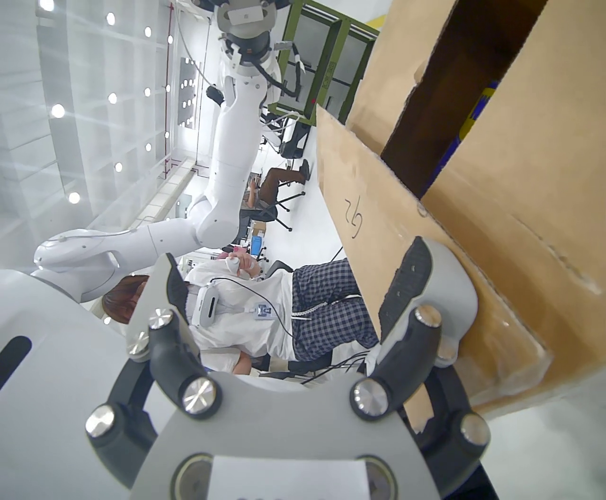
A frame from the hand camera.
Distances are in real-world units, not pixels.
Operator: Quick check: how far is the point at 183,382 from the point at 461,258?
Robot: around 0.104 m
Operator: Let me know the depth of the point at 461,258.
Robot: around 0.085 m
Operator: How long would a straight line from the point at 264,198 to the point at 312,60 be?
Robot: around 1.566 m
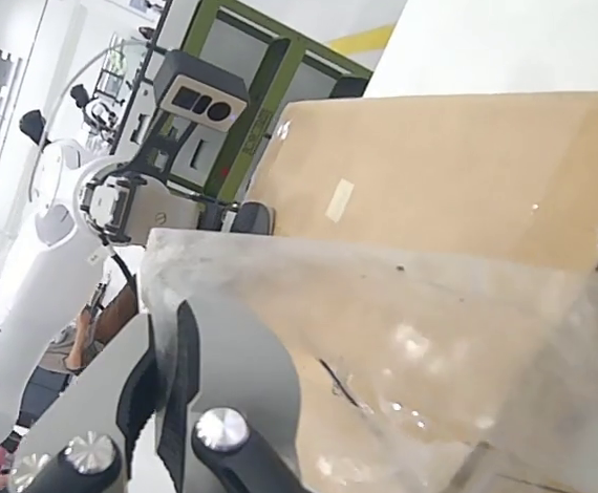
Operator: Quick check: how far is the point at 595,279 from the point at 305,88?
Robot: around 1.870 m
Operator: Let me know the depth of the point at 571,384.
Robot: around 0.139 m
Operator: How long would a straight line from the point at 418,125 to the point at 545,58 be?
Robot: around 0.253 m
